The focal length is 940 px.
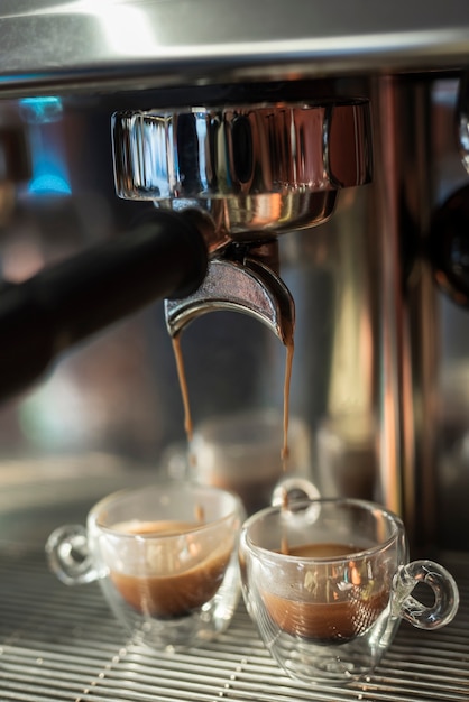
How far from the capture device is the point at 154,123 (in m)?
0.37

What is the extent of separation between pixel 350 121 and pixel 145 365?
0.82ft

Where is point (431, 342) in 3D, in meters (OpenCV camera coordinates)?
(0.11, 0.00, 0.53)

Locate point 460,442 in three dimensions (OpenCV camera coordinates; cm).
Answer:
(13, 5, 54)

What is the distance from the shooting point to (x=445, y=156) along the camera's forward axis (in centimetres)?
50

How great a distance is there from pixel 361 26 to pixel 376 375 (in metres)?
0.26

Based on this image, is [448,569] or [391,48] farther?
[448,569]

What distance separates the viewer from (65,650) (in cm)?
50

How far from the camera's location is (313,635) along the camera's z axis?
0.45 m

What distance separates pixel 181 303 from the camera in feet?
1.37

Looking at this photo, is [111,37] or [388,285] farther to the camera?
[388,285]

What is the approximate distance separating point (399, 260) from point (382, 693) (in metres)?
0.22

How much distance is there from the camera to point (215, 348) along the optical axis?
0.57 m

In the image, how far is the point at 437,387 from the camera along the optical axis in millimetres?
533

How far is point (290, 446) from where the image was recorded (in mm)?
557

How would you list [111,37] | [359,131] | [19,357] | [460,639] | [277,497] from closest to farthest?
[19,357]
[111,37]
[359,131]
[460,639]
[277,497]

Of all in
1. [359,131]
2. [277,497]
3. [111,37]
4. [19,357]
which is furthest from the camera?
[277,497]

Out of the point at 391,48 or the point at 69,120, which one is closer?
the point at 391,48

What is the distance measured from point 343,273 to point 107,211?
0.15 meters

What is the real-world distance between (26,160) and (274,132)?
26 centimetres

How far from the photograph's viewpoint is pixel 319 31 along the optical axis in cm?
29

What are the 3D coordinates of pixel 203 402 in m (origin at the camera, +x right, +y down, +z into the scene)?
(-0.02, 0.03, 0.58)

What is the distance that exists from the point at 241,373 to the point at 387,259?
0.12 meters
